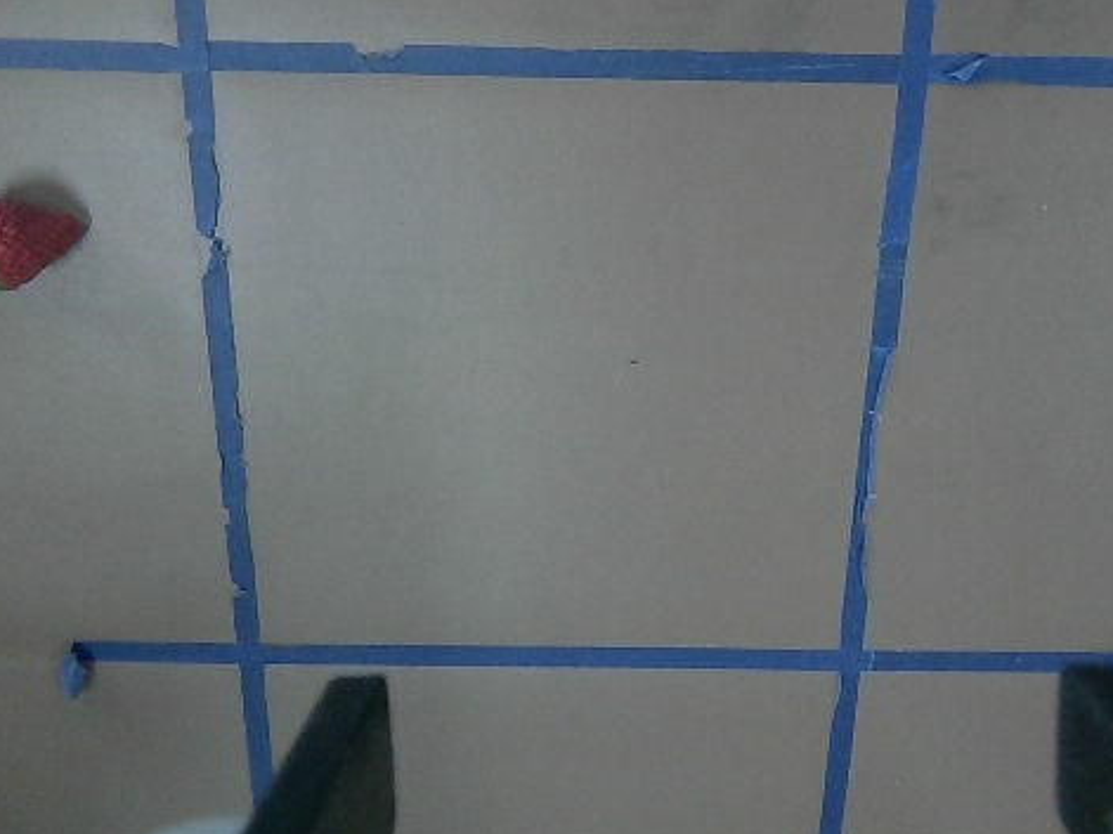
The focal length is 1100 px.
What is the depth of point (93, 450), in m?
0.414
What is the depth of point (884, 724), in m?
0.458
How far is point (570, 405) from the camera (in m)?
0.411
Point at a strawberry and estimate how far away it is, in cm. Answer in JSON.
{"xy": [3, 244], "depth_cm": 36.0}
